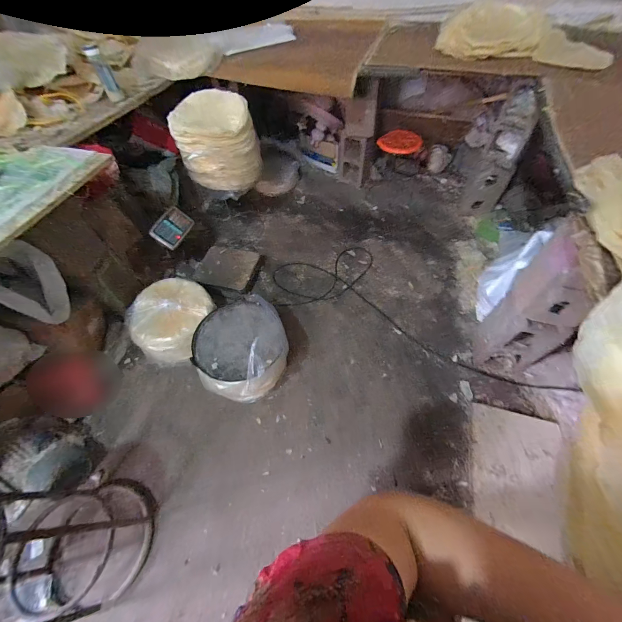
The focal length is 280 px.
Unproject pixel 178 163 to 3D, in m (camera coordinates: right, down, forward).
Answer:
(-0.813, -0.905, 1.737)

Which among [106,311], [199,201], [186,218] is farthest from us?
[199,201]

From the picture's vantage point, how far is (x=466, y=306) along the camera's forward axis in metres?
1.554

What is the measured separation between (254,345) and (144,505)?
0.762 m

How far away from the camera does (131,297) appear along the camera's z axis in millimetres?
1507

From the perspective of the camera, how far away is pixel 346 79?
1819mm

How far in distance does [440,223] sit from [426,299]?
66.7 cm

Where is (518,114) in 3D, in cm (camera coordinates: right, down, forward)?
(105.4, -100.2, 144.2)

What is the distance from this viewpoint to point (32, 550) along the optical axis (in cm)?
94.3

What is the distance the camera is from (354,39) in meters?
1.699

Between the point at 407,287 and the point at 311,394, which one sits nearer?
the point at 311,394

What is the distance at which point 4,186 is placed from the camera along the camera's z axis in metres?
0.928

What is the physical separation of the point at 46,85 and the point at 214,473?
180.4 cm

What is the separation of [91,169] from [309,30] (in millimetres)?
1526

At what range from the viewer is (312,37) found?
168.8 centimetres

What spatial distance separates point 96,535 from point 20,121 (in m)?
1.676

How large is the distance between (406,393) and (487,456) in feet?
1.228

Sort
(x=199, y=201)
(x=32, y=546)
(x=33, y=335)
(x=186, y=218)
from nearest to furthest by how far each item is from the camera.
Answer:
(x=32, y=546), (x=33, y=335), (x=186, y=218), (x=199, y=201)

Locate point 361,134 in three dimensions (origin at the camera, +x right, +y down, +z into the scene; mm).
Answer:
(330, -1154, 1856)

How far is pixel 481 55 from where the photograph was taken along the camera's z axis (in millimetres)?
1343

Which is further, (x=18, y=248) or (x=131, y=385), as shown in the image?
(x=131, y=385)

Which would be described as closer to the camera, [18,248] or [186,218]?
[18,248]

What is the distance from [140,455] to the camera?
1232 mm
